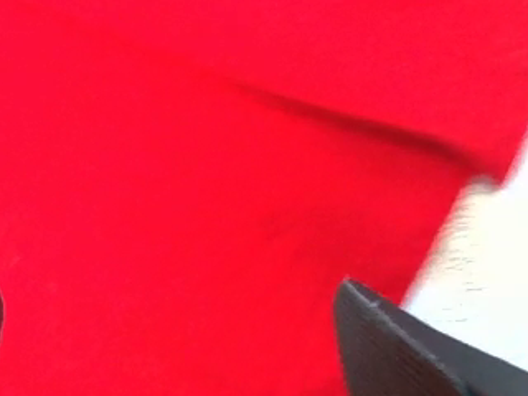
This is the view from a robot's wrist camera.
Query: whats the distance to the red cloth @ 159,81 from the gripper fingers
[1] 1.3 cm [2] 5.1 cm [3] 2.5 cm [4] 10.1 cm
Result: 4
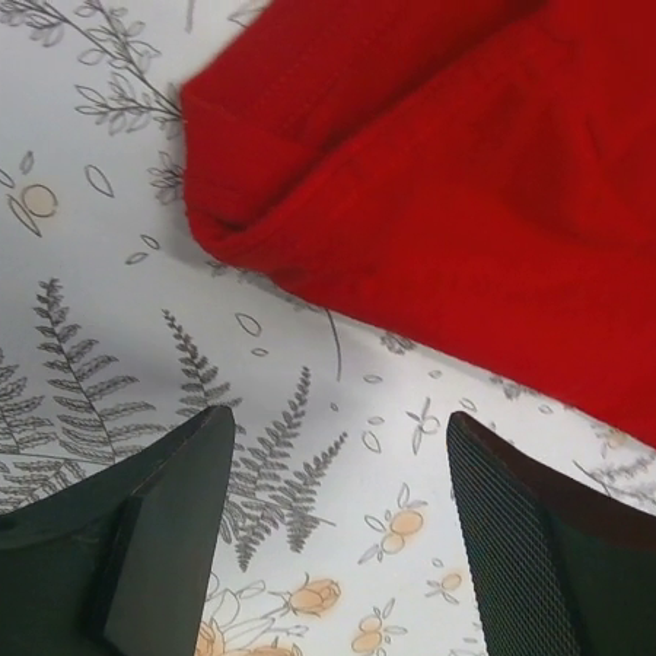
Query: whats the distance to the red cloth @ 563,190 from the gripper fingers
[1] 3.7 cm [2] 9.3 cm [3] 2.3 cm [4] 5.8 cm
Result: 2
